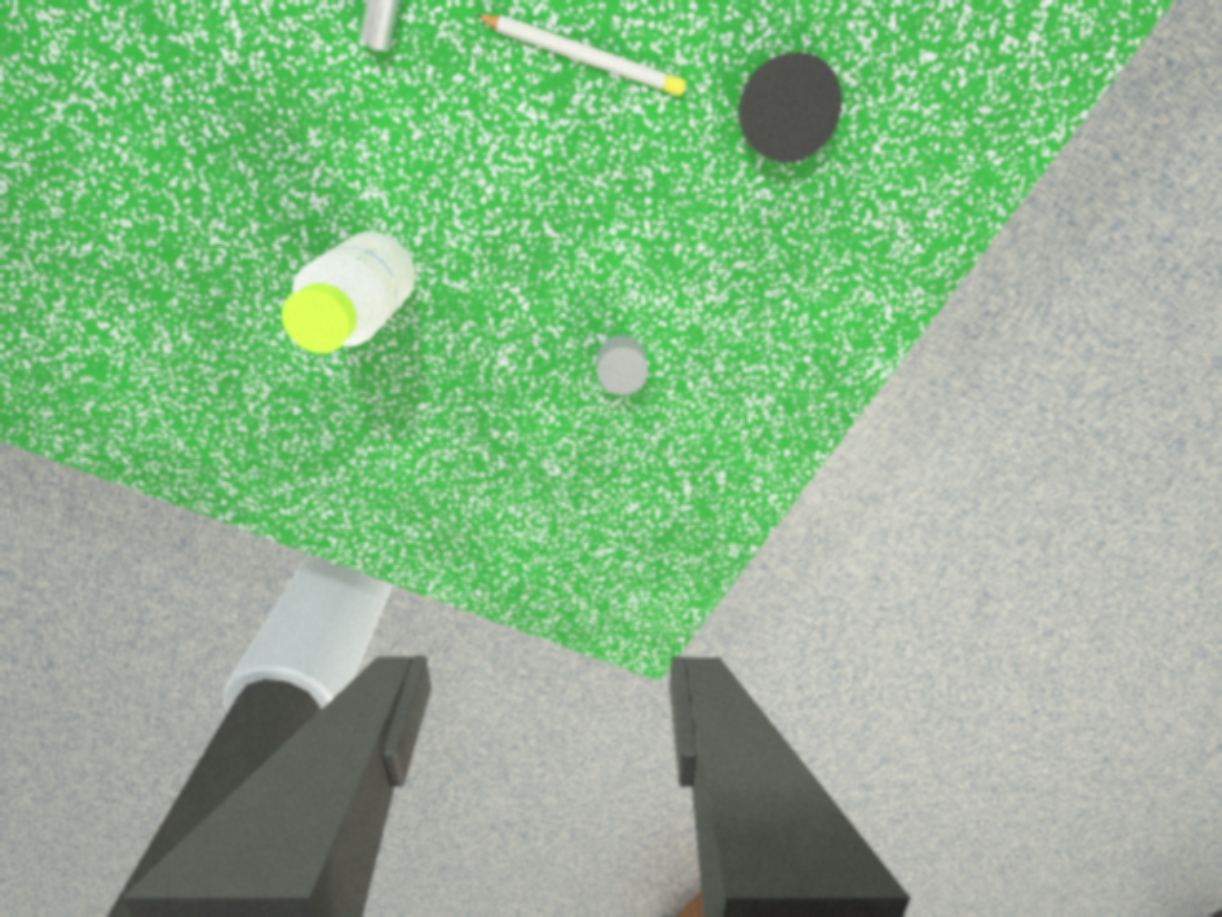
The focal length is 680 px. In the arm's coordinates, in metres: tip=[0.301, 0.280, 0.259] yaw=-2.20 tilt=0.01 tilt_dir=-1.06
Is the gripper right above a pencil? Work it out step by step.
Pencil: at (585, 54)
Spot straight below the gripper: (587, 263)
Error right in the picture ~ -0.001 m
Error up in the picture ~ 0.105 m
Picture right, in the arm's axes = (cos(yaw), sin(yaw)) = (cos(-2.20), sin(-2.20)) = (-0.589, -0.808)
Picture up, in the arm's axes = (-sin(yaw), cos(yaw)) = (0.808, -0.589)
Move = error right * picture right + error up * picture up = -0.001 * (-0.589, -0.808) + 0.105 * (0.808, -0.589) = (0.085, -0.061) m
Goal = tip + move = (0.301, 0.280) + (0.085, -0.061) = (0.386, 0.219) m
Length of the move = sqrt(0.085**2 + (-0.061)**2) = 0.105 m
Lined up (within 0.02 m)? 0.105 >= 0.02, so no
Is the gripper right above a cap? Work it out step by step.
Cap: at (791, 107)
Spot straight below the gripper: (587, 263)
Error right in the picture ~ 0.105 m
Error up in the picture ~ 0.082 m
Picture right, in the arm's axes = (cos(yaw), sin(yaw)) = (cos(-2.20), sin(-2.20)) = (-0.589, -0.808)
Picture up, in the arm's axes = (-sin(yaw), cos(yaw)) = (0.808, -0.589)
Move = error right * picture right + error up * picture up = 0.105 * (-0.589, -0.808) + 0.082 * (0.808, -0.589) = (0.004, -0.133) m
Goal = tip + move = (0.301, 0.280) + (0.004, -0.133) = (0.305, 0.147) m
Length of the move = sqrt(0.004**2 + (-0.133)**2) = 0.133 m
Lined up (within 0.02 m)? 0.133 >= 0.02, so no
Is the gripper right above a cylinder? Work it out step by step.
Cylinder: at (621, 365)
Spot straight below the gripper: (587, 263)
Error right in the picture ~ 0.021 m
Error up in the picture ~ -0.056 m
Picture right, in the arm's axes = (cos(yaw), sin(yaw)) = (cos(-2.20), sin(-2.20)) = (-0.589, -0.808)
Picture up, in the arm's axes = (-sin(yaw), cos(yaw)) = (0.808, -0.589)
Move = error right * picture right + error up * picture up = 0.021 * (-0.589, -0.808) + (-0.056) * (0.808, -0.589) = (-0.058, 0.016) m
Goal = tip + move = (0.301, 0.280) + (-0.058, 0.016) = (0.243, 0.296) m
Length of the move = sqrt((-0.058)**2 + 0.016**2) = 0.060 m
Lined up (within 0.02 m)? 0.060 >= 0.02, so no
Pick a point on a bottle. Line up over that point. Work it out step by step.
Bottle: at (348, 293)
Spot straight below the gripper: (587, 263)
Error right in the picture ~ -0.112 m
Error up in the picture ~ 0.004 m
Picture right, in the arm's axes = (cos(yaw), sin(yaw)) = (cos(-2.20), sin(-2.20)) = (-0.589, -0.808)
Picture up, in the arm's axes = (-sin(yaw), cos(yaw)) = (0.808, -0.589)
Move = error right * picture right + error up * picture up = -0.112 * (-0.589, -0.808) + 0.004 * (0.808, -0.589) = (0.069, 0.088) m
Goal = tip + move = (0.301, 0.280) + (0.069, 0.088) = (0.370, 0.368) m
Length of the move = sqrt(0.069**2 + 0.088**2) = 0.112 m
Lined up already (within 0.02 m)? 0.112 >= 0.02, so no
